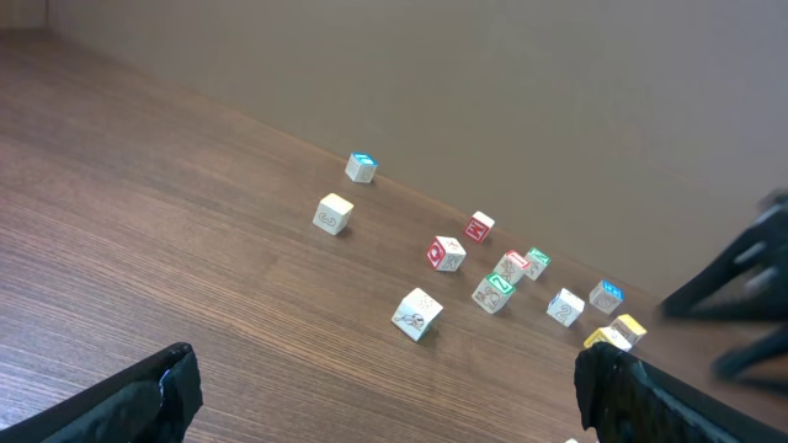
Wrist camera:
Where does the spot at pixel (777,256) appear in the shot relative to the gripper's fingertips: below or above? In the shot, the spot at pixel (777,256) is above the gripper's fingertips.
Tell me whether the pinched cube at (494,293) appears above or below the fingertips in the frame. The pinched cube at (494,293) appears above the fingertips in the frame.
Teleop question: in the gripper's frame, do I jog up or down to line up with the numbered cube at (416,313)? Go down.
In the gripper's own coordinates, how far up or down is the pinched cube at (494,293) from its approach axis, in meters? It's 0.19m down in the gripper's frame.
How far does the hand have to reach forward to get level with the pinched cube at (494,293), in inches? 11in ahead.
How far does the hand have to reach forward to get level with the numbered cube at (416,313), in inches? 8in ahead.
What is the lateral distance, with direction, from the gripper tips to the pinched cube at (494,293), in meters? Something like 0.11m right.
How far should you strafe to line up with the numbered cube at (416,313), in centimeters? Estimate: 2cm right.
